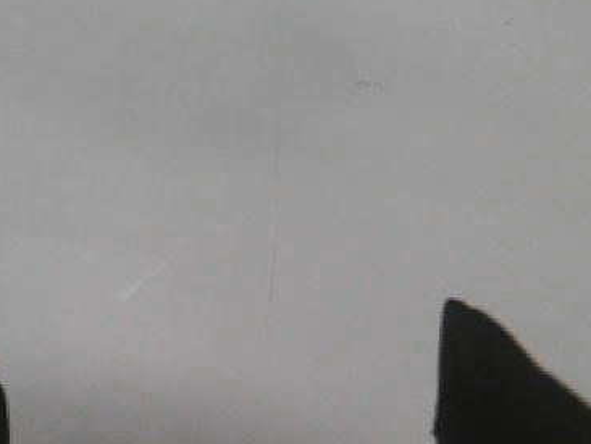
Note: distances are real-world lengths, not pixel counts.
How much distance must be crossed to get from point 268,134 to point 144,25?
0.063 metres

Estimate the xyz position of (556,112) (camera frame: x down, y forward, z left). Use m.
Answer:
(-0.040, 0.302, -0.094)

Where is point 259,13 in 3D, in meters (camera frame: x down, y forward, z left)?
(-0.076, 0.286, 0.013)

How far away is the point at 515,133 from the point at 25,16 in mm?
189

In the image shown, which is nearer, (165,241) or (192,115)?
(192,115)

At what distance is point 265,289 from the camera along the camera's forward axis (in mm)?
341

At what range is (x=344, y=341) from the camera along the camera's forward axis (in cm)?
35.2

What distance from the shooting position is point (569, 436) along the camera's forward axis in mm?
88

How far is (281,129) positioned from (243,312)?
87 mm

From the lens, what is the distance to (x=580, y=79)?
0.296m

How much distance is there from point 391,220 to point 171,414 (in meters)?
0.142

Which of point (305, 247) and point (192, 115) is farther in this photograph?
point (305, 247)

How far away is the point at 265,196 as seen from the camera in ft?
1.051

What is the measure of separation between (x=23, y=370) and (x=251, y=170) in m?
0.152

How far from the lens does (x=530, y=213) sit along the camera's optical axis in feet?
1.055

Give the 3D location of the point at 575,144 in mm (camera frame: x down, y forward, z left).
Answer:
(-29, 308, -103)

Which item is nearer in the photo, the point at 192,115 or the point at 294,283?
the point at 192,115

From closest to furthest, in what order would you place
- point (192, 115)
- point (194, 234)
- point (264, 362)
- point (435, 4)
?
point (435, 4) → point (192, 115) → point (194, 234) → point (264, 362)

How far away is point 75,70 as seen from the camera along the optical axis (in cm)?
29.7

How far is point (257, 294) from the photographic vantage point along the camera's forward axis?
0.343 metres

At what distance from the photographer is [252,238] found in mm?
330

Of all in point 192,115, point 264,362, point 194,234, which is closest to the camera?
point 192,115

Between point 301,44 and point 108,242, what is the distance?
0.387 ft
